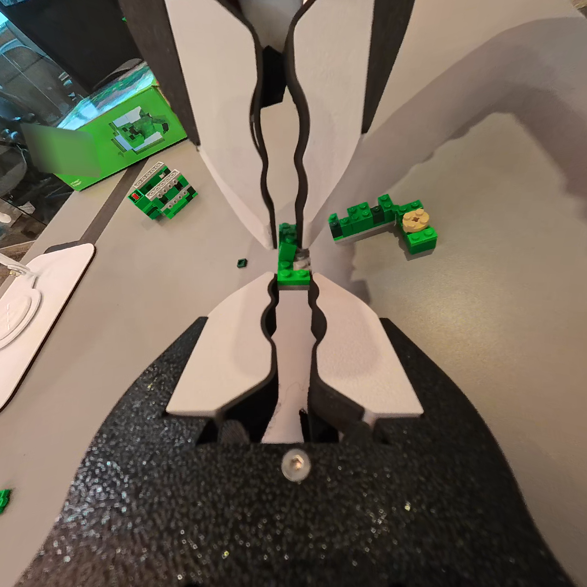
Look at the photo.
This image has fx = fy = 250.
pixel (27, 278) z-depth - 14 in.
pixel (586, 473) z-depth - 4 in.
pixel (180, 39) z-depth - 3 in.
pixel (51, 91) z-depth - 97 in.
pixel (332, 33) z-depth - 3 in.
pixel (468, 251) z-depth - 6 in.
